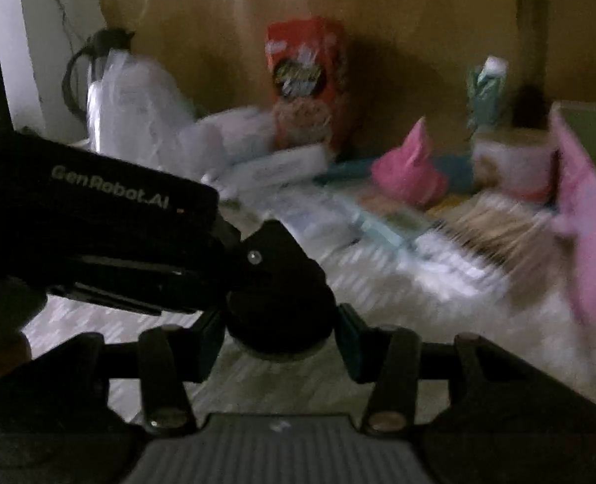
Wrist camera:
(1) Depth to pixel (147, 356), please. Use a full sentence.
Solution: The distance between the lens and pixel (147, 356) is 2.9 inches.
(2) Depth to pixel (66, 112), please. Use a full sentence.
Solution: The distance between the lens and pixel (66, 112) is 26.4 inches.
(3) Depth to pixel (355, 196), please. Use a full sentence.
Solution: The distance between the lens and pixel (355, 196) is 11.0 inches.
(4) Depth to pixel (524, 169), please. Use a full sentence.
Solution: The distance between the lens and pixel (524, 169) is 10.2 inches.
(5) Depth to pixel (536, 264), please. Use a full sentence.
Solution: The distance between the lens and pixel (536, 264) is 7.2 inches.
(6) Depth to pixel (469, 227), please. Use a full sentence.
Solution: The distance between the lens and pixel (469, 227) is 8.0 inches.
